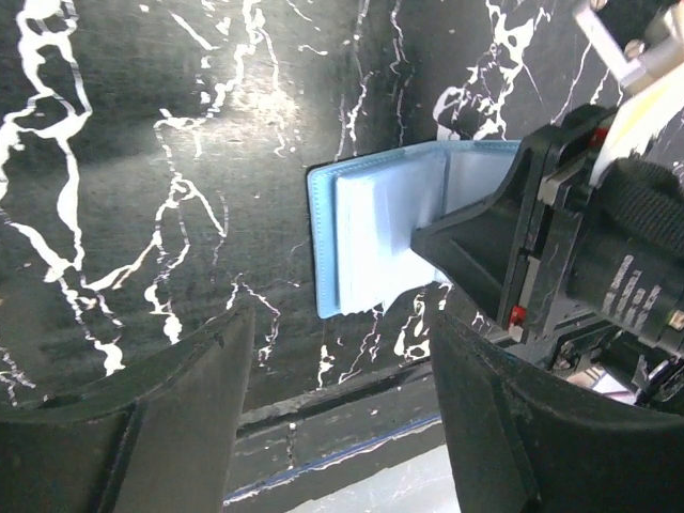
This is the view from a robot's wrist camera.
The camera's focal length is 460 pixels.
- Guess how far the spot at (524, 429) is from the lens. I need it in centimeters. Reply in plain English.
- The spot at (524, 429) sits 6.9 centimeters from the camera.
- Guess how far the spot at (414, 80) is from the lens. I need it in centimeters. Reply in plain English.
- The spot at (414, 80) sits 23.8 centimeters from the camera.
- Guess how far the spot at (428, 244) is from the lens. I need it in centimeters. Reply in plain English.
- The spot at (428, 244) sits 27.2 centimeters from the camera.
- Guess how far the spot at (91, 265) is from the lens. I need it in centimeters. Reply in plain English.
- The spot at (91, 265) sits 21.4 centimeters from the camera.
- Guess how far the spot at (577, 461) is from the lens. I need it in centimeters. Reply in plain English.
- The spot at (577, 461) sits 5.3 centimeters from the camera.
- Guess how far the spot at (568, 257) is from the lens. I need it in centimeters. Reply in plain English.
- The spot at (568, 257) sits 18.5 centimeters from the camera.
